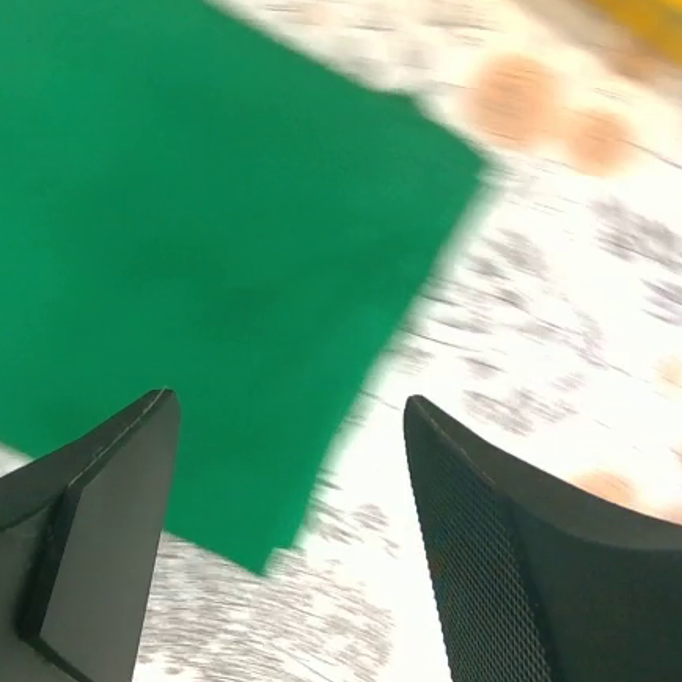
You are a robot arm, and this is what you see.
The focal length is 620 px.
**How far must the end effector move forward until its tips are level with the green t-shirt seen at [146, 249] in centimetres? Use a full sentence.**
The axial distance from the jaws to the green t-shirt seen at [146, 249] is 10.6 cm.

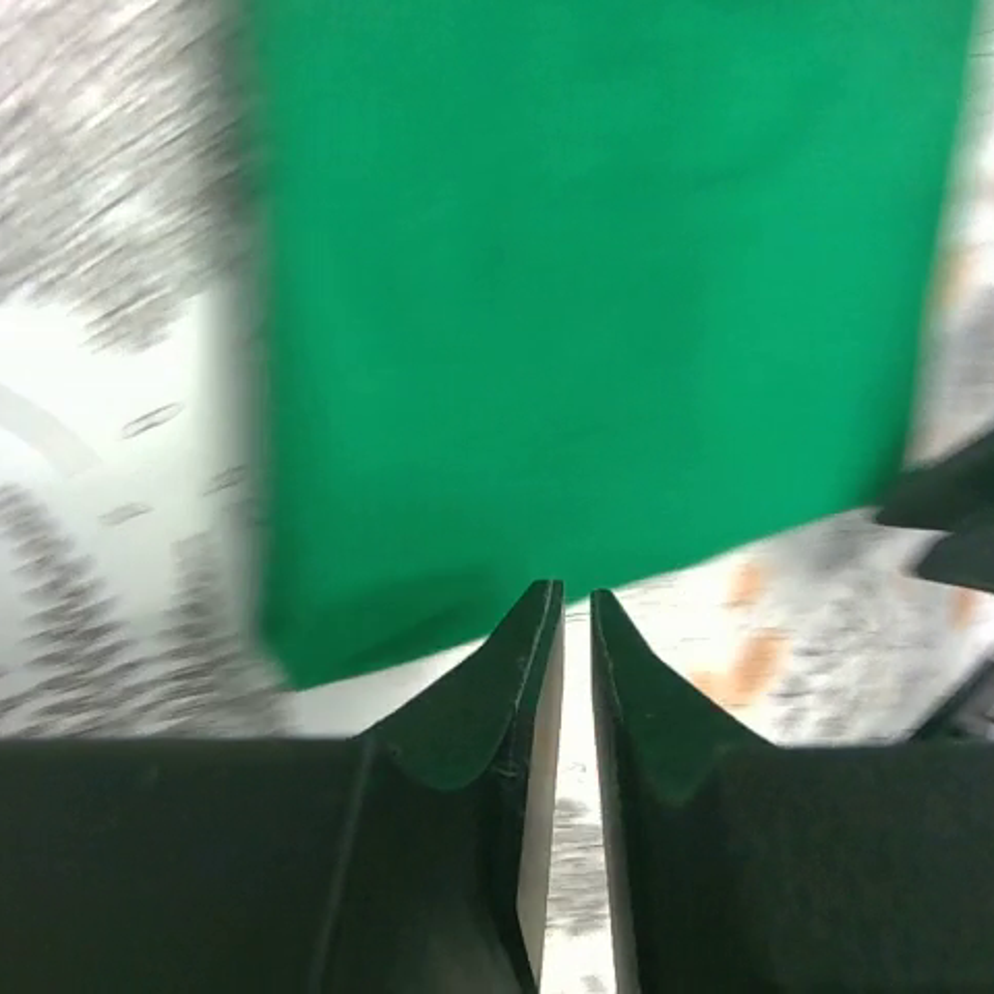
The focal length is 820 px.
**How far must the end effector move forward until its tips are level with the green cloth seen at [595, 311] in centimetres? Use a full sentence.**
The axial distance from the jaws to the green cloth seen at [595, 311] is 6.8 cm.

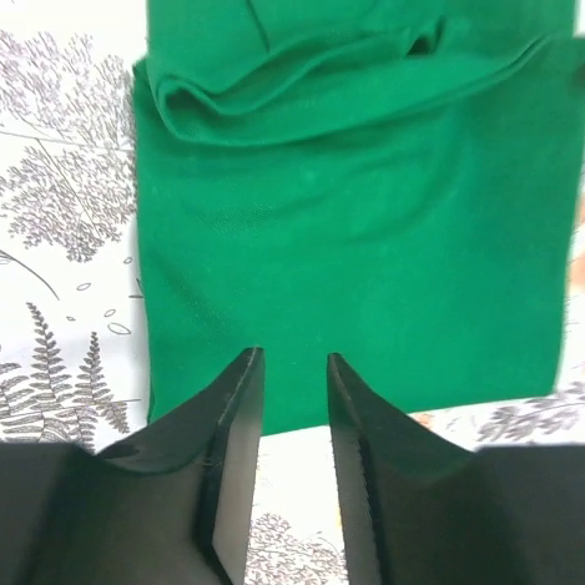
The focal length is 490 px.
**How far must the end effector move forward until its tips are level with the green t-shirt seen at [356, 212] in centimetres? Use a full sentence.**
The axial distance from the jaws to the green t-shirt seen at [356, 212] is 10.0 cm.

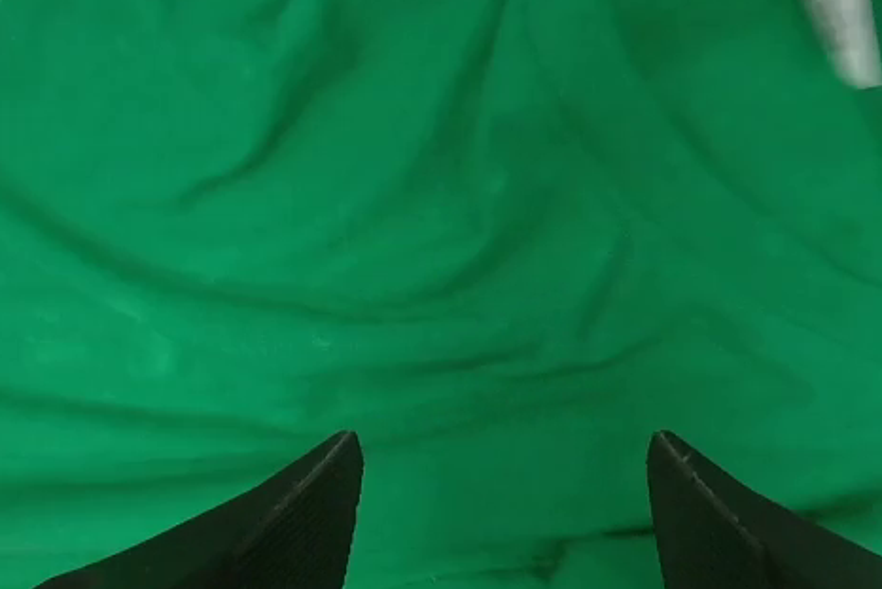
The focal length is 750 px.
**How far must the end effector move forward until its tips are level with the white label seen at [831, 2] in centimetres? Use a full sentence.**
The axial distance from the jaws to the white label seen at [831, 2] is 9.5 cm.

